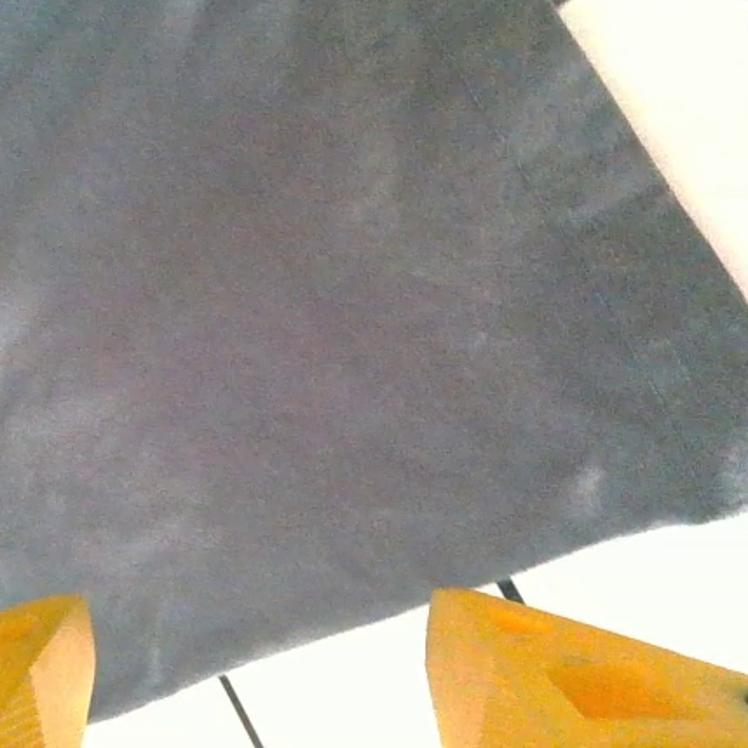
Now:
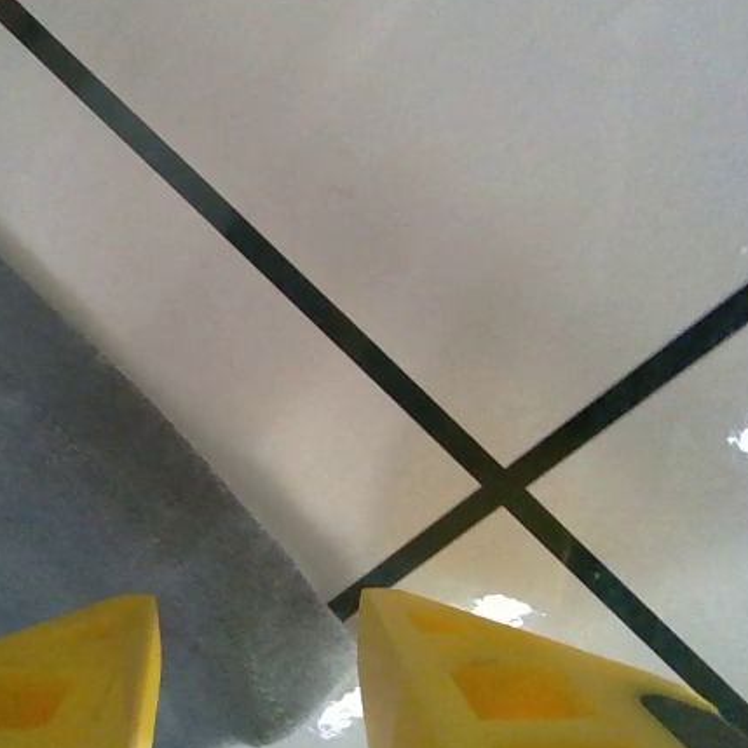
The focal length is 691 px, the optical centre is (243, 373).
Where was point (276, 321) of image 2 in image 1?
out of view
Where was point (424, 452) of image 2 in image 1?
out of view
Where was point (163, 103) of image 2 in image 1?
out of view
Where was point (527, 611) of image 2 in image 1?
out of view
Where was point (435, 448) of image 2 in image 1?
out of view
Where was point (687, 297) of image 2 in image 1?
out of view
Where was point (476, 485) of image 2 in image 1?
out of view
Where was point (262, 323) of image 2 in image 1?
out of view
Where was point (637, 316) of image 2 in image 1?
out of view
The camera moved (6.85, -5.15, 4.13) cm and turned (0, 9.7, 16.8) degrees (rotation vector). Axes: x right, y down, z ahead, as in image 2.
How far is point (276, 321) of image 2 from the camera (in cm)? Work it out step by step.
Same point in image 1: out of view, so can't triangulate
Estimated depth ≈ 9.5 cm
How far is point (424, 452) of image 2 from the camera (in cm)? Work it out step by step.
Same point in image 1: out of view, so can't triangulate
Estimated depth ≈ 9.5 cm
